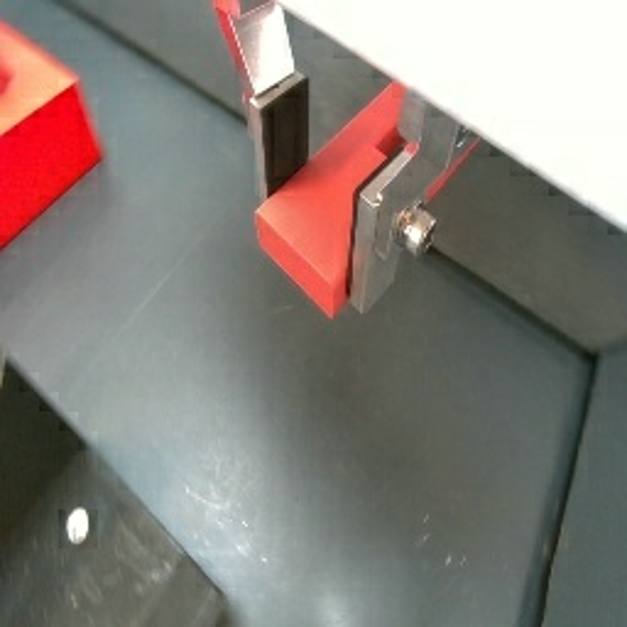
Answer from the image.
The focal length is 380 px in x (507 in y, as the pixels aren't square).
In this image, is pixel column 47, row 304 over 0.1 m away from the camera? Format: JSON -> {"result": true}
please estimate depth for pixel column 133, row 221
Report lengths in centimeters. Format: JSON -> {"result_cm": 27.4}
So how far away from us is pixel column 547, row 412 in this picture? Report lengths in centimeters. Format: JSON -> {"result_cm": 22.6}
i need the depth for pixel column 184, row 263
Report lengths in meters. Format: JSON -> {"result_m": 0.260}
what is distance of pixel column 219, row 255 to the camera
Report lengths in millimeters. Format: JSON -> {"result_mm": 264}
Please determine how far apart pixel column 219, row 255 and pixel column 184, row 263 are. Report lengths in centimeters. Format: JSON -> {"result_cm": 2.3}
